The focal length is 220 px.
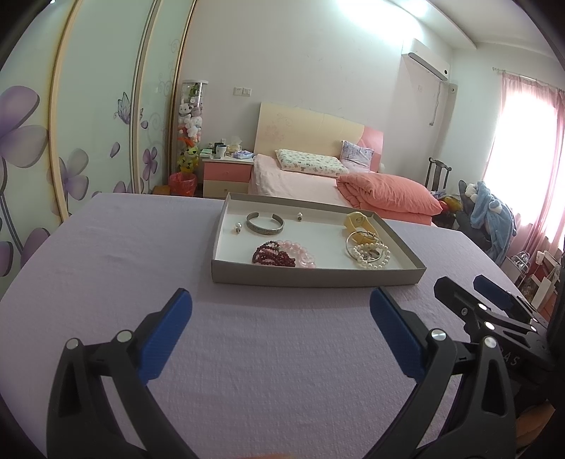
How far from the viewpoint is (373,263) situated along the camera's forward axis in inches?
13.67

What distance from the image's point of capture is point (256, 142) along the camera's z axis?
205.0cm

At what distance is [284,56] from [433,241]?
86.18 inches

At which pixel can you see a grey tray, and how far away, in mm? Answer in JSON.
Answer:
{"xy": [317, 276], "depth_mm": 260}

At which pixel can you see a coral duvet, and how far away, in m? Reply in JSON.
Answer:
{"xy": [388, 194], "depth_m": 1.237}

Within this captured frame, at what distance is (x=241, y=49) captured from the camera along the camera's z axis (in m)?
1.560

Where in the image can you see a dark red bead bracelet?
[272, 255]

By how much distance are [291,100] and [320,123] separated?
1.258ft

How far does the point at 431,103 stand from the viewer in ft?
6.962

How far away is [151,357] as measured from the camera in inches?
2.12

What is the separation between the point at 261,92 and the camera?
6.084ft

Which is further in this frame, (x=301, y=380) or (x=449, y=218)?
(x=449, y=218)

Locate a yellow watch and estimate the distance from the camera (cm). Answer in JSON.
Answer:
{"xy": [358, 222], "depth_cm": 42.8}

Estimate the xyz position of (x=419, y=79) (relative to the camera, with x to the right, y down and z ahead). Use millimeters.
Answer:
(1839, -2026, 1919)

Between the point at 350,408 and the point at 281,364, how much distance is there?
8.1 cm

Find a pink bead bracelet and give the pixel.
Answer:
[299,251]

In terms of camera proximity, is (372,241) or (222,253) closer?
(222,253)

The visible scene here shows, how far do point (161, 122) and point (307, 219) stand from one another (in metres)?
1.813

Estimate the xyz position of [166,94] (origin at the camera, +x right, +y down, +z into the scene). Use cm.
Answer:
(-103.4, -122.4, 145.4)

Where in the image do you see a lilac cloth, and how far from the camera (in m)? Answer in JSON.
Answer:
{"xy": [105, 261], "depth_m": 0.226}

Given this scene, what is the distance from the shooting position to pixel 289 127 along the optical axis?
6.682 feet

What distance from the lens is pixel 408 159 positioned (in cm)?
252.5

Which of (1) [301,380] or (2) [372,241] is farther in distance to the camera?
(2) [372,241]
